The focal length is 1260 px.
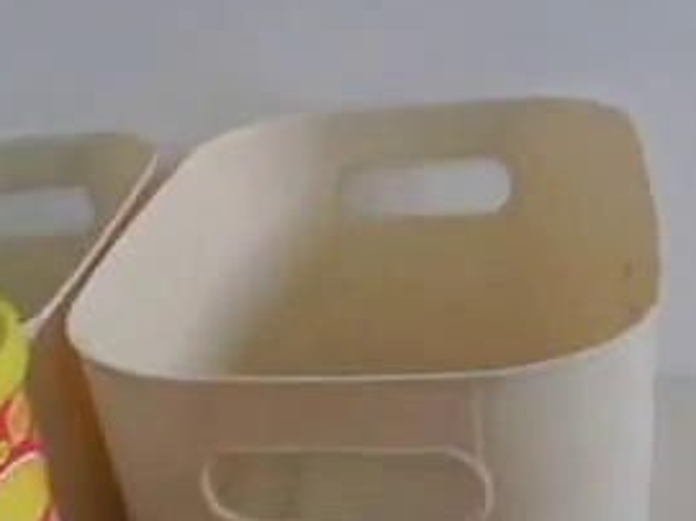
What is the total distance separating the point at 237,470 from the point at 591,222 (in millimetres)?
217

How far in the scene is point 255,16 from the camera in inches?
22.14

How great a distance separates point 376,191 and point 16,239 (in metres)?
0.181

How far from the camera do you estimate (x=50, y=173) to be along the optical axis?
1.959 ft

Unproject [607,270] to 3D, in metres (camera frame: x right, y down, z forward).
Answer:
(0.103, 0.004, 0.520)

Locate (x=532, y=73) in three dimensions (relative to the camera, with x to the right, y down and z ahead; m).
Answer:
(0.078, -0.080, 0.559)

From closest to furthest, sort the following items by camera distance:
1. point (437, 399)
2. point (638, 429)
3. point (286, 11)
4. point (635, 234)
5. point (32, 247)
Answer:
point (437, 399), point (638, 429), point (635, 234), point (286, 11), point (32, 247)

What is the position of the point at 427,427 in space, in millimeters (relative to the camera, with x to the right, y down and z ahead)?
(21, 44, 338)

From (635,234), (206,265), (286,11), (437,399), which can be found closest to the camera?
(437,399)

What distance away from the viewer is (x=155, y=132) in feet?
1.941

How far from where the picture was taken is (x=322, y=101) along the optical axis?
575 mm

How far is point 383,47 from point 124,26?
11.8cm

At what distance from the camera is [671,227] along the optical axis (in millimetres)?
578

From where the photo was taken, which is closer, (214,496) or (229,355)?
(214,496)

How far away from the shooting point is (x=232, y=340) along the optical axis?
53.8 centimetres

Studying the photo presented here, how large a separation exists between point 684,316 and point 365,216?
0.151 metres

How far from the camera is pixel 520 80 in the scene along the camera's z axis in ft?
1.841

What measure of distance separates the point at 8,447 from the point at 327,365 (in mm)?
379

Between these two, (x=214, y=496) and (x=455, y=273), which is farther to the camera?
(x=455, y=273)

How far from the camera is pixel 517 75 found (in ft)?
1.838

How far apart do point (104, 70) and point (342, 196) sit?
0.125 m

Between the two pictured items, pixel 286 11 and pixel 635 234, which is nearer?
pixel 635 234

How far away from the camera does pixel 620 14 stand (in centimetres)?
54.4
